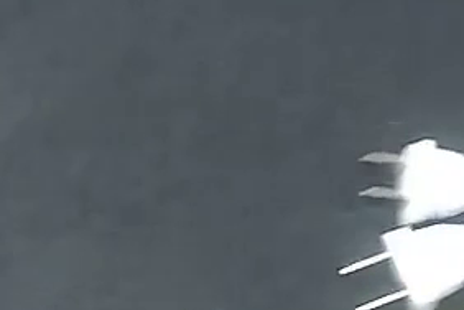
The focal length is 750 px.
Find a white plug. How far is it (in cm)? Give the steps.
Location: (438, 258)
Opposite edges: (437, 225), (448, 293)
Size in pixels = √((448 - 437)² + (293 - 225)²) = 69 px
Actual size ≈ 2.0 cm
Depth = focal length × actual size / size in pixels = 750 × 2.0 / 69 = 21.7 cm
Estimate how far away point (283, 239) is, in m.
0.218
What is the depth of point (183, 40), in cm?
25.0
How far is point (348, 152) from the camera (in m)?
0.234
